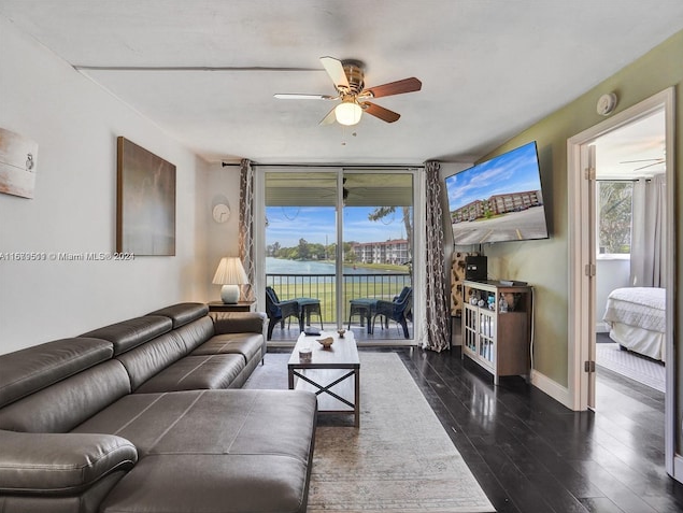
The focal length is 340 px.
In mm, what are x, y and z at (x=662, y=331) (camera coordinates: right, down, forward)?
(3522, 828, 3771)

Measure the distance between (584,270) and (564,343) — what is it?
2.15 feet

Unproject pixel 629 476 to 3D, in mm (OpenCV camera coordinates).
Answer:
(1632, 1249, 1941)

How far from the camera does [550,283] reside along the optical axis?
3.17 meters

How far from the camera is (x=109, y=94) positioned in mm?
2616

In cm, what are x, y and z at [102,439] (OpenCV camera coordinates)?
(-85, 65, 122)

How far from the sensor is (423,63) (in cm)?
224

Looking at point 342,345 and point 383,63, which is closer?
point 383,63

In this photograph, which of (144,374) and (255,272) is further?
(255,272)

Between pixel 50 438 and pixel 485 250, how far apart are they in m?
4.56

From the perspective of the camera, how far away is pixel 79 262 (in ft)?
7.56

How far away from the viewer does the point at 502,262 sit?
13.4 feet

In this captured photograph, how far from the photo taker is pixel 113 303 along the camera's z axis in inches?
105

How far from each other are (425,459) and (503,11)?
99.6 inches

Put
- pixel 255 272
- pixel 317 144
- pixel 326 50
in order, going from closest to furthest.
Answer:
pixel 326 50
pixel 317 144
pixel 255 272

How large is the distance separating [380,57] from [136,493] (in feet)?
8.15

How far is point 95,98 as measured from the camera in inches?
97.6

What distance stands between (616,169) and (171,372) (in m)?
6.06

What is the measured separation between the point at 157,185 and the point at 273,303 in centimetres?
215

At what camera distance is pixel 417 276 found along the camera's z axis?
15.9 feet

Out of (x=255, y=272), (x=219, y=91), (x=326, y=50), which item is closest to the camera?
(x=326, y=50)

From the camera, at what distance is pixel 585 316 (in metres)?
2.83
